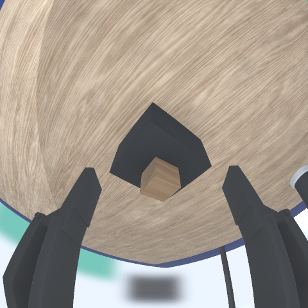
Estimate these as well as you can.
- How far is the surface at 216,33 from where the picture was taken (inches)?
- ~5.4 in.
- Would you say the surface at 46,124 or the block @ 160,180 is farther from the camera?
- The surface at 46,124.
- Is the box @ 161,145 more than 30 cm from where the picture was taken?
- No.
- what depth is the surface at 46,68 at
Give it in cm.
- ~16.5 cm.
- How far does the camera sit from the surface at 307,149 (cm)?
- ~24.2 cm.
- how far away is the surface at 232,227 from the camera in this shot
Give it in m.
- ~0.483 m.
